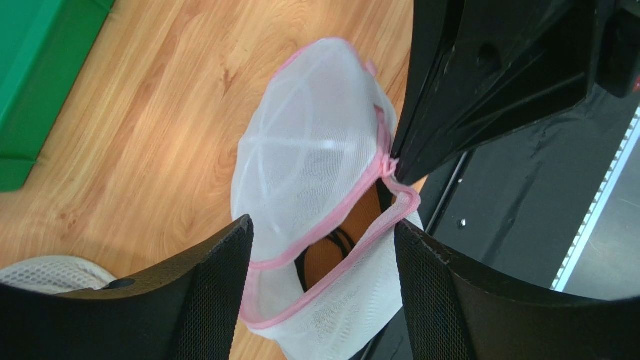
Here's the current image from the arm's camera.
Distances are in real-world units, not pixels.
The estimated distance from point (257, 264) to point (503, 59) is 15.8 centimetres.
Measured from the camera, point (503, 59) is 8.5 centimetres away.
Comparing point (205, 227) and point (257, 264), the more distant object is point (205, 227).
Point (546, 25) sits 7.7 centimetres from the camera.
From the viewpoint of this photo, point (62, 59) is 26.8 centimetres away.
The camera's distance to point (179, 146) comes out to 29.6 centimetres.
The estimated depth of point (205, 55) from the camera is 29.6 centimetres.
